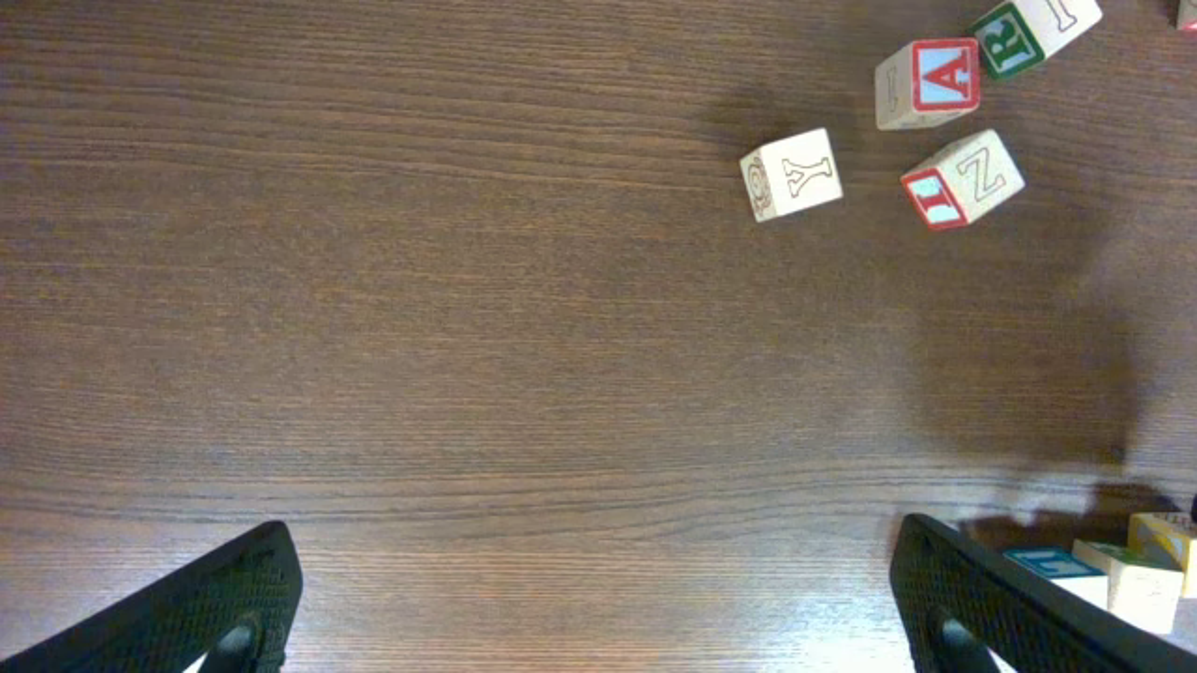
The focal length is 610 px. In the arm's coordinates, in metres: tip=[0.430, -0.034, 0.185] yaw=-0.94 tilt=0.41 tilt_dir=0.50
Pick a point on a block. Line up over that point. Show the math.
Block: pixel (792, 174)
Spot straight below the gripper: (575, 389)
Gap right in the picture ≈ 0.090 m
Gap up in the picture ≈ 0.096 m
Picture right, in the arm's axes = (cos(yaw), sin(yaw)) = (cos(-0.94), sin(-0.94)) = (0.590, -0.808)
Picture up, in the arm's axes = (-sin(yaw), cos(yaw)) = (0.808, 0.590)
Move = gap right × picture right + gap up × picture up = 0.090 × (0.590, -0.808) + 0.096 × (0.808, 0.590) = (0.131, -0.016) m
Target = tip + move = (0.430, -0.034) + (0.131, -0.016) = (0.561, -0.050) m
Distance to move = √(0.131² + (-0.016)²) = 0.132 m
Lined up to begin with (within 0.02 m)? 0.132 ≥ 0.02, so no
